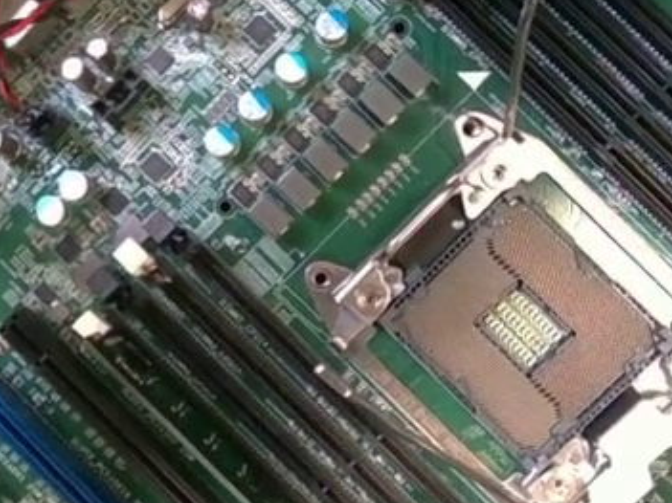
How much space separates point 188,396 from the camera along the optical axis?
199 mm

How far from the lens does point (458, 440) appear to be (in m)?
0.21

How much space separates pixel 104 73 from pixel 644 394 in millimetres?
169

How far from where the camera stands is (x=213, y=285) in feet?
0.66

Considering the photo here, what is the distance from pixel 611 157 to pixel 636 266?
0.03 meters

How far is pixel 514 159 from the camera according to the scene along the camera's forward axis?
0.21 meters

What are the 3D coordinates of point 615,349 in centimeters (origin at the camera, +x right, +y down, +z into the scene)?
(7.3, 2.6, 21.0)

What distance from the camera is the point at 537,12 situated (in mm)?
204

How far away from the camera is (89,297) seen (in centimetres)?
20.3

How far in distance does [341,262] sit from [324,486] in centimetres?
6.1

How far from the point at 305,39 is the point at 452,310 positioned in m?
0.08

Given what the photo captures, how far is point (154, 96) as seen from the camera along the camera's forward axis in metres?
0.20

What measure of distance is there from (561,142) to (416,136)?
0.125 feet

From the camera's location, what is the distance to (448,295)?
207 mm

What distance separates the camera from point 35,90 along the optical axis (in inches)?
7.95

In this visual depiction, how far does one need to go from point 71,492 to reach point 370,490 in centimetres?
8.0

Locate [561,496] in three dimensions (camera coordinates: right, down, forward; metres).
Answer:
(0.058, 0.064, 0.204)

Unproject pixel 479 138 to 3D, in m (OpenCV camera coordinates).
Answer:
(0.037, -0.030, 0.209)
